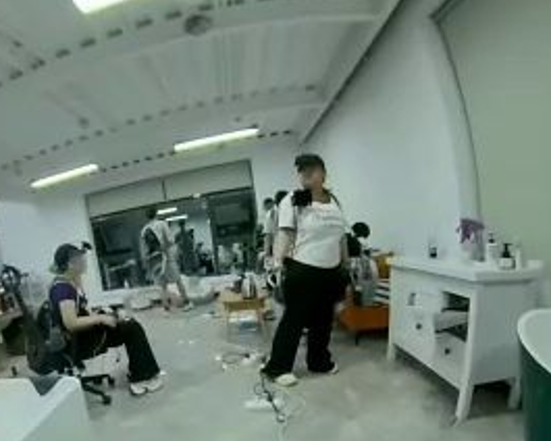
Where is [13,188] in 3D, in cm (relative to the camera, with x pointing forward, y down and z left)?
(386.8, -81.1, 383.1)

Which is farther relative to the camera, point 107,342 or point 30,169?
point 30,169

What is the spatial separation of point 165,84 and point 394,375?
138.94 inches

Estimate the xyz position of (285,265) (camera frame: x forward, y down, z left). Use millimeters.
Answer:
(2211, 293, -75)

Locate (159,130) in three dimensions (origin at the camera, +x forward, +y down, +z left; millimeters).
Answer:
(4300, -1310, 1487)

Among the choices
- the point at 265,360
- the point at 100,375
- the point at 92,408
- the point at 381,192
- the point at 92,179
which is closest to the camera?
the point at 92,408

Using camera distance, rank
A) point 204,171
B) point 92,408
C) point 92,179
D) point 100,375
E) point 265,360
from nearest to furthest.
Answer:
point 92,408
point 100,375
point 265,360
point 92,179
point 204,171

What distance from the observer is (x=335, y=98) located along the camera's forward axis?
4510 mm

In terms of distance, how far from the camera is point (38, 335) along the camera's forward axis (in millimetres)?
1577

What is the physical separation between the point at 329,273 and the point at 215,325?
6.777ft

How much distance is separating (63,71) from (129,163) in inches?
96.03

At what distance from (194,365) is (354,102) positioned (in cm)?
337.9

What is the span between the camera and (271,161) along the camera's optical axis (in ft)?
17.811

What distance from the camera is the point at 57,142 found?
3.885 meters

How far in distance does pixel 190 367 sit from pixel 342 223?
162.6 centimetres

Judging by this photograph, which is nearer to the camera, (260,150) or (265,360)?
(265,360)

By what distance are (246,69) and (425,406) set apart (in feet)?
11.590

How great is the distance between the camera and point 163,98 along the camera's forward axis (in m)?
3.820

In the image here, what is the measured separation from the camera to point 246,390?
1.975 m

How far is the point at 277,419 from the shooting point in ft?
5.251

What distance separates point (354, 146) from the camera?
4181 millimetres

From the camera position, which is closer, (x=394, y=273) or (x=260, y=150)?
(x=394, y=273)

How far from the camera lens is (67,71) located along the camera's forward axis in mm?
2349
